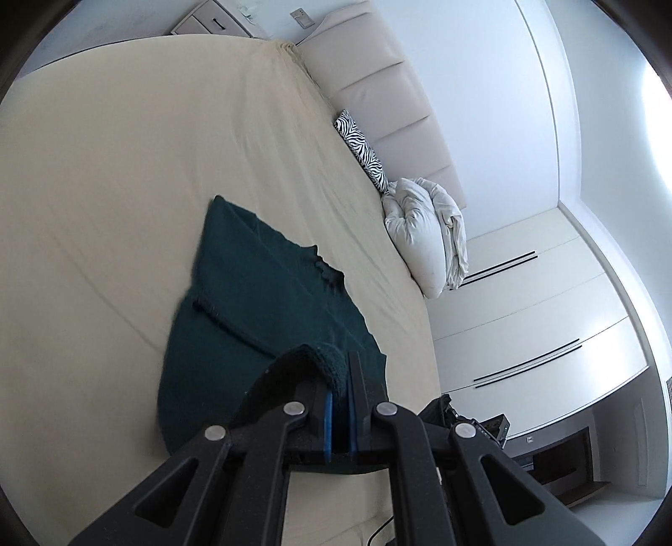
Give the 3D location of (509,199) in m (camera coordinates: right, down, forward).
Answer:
(1.631, -0.828, 1.907)

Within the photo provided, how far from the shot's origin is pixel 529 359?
1.44 meters

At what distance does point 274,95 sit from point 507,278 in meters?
2.17

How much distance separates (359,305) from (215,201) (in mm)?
389

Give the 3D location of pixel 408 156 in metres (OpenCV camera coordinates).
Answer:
(0.494, -0.889, 1.533)

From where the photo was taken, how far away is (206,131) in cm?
28.5

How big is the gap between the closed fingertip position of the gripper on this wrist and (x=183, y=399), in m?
0.14

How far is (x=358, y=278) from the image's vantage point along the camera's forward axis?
2.052 ft

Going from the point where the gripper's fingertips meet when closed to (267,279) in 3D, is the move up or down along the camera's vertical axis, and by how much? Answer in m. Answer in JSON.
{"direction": "up", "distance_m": 0.044}

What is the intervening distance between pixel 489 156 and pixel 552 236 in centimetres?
102.5

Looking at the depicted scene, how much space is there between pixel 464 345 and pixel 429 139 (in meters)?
1.54

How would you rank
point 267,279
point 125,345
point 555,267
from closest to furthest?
point 125,345 < point 267,279 < point 555,267

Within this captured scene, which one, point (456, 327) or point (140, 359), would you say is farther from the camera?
point (456, 327)

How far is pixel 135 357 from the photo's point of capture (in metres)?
0.14

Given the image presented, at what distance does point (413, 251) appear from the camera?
121.5 cm

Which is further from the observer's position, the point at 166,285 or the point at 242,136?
the point at 242,136

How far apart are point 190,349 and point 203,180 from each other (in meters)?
0.20

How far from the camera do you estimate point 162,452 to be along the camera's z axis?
0.416 ft

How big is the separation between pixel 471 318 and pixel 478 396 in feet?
2.10

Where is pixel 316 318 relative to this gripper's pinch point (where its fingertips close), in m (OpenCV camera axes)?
(-0.028, 0.011, 0.245)

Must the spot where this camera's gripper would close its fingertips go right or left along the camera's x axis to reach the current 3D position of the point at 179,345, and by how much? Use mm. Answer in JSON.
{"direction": "left", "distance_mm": 127}

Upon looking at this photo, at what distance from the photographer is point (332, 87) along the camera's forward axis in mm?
1132

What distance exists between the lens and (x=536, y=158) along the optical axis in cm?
155.4

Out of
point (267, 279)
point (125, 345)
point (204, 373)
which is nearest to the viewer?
point (125, 345)

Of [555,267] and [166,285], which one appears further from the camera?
[555,267]

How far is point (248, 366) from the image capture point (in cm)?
23.6

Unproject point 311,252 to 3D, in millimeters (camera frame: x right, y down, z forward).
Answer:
(-41, -59, 433)
